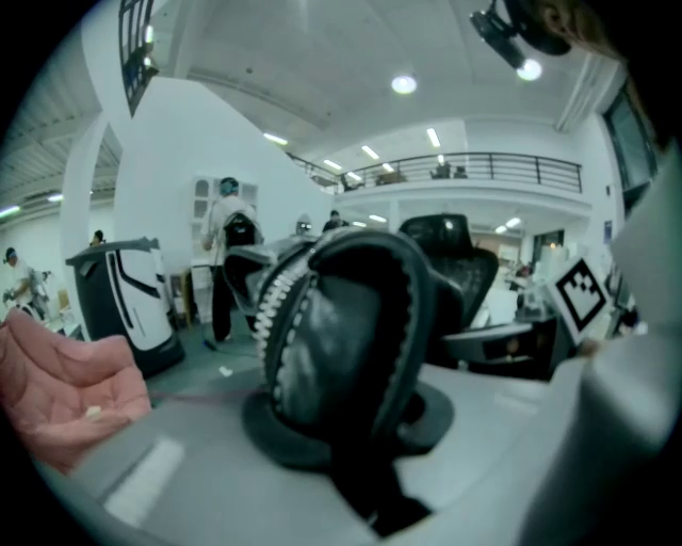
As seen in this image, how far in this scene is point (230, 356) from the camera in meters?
1.208

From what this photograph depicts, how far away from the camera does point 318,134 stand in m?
4.972

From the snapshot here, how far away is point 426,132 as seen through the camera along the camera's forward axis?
154.41 inches

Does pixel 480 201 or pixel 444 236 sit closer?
pixel 444 236

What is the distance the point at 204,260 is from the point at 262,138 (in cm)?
222.9

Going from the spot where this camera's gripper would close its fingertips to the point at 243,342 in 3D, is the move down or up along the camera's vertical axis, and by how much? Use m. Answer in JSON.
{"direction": "down", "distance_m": 0.668}

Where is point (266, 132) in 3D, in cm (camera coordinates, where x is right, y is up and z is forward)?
(-301.8, 558.8, 478.9)

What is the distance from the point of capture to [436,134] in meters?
3.866

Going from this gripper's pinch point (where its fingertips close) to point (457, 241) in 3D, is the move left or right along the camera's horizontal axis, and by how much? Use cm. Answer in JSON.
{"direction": "right", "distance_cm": 43.0}

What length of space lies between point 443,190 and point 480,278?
13.475 ft

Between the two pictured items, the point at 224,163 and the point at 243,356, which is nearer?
the point at 243,356

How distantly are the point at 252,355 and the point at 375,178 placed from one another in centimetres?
587.9

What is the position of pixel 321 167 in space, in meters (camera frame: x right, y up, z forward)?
(-0.790, 3.830, 5.178)

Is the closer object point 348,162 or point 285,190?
point 285,190

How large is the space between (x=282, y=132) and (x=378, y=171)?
160.50 inches

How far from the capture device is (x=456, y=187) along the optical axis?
314.8 centimetres

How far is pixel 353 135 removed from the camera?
189.33 inches

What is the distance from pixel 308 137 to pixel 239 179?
505.9cm

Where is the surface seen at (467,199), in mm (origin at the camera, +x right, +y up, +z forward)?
(3004, 1783, 3115)

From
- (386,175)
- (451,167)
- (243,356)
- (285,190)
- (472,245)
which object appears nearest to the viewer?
(472,245)

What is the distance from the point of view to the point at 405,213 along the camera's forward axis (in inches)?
197.78

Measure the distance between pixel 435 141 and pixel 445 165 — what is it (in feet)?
5.436

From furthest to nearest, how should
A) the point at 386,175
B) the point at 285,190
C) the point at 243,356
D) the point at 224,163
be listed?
the point at 386,175, the point at 285,190, the point at 224,163, the point at 243,356

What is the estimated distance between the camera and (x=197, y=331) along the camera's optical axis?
1458 millimetres

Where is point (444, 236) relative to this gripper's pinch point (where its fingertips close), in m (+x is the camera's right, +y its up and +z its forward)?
(0.406, 0.205, 0.471)

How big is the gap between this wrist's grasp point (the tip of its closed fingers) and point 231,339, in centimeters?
191.8

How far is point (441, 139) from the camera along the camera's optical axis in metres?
3.927
